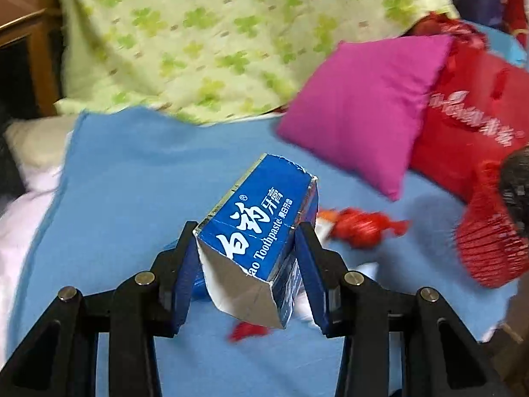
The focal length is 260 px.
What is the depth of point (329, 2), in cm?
72.6
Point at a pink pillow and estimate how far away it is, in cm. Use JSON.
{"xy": [357, 113], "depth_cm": 49.5}
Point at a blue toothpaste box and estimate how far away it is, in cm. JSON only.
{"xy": [245, 239], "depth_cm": 10.7}
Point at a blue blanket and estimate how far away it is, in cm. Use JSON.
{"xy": [139, 171], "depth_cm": 54.9}
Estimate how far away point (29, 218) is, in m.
0.396
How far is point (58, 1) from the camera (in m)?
0.708
